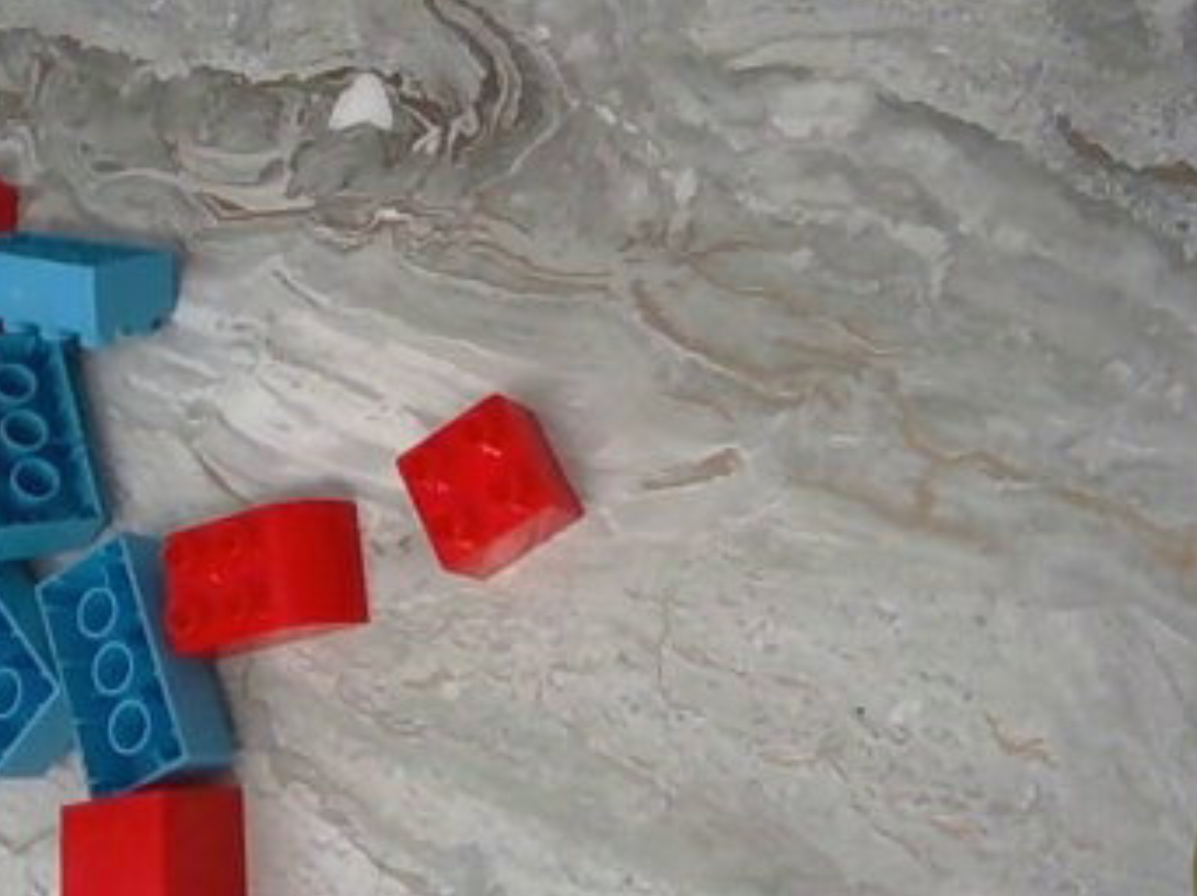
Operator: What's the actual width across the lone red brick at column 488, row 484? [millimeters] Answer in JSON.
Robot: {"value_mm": 35}
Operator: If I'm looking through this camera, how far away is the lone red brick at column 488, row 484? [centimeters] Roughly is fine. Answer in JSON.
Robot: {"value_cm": 32}
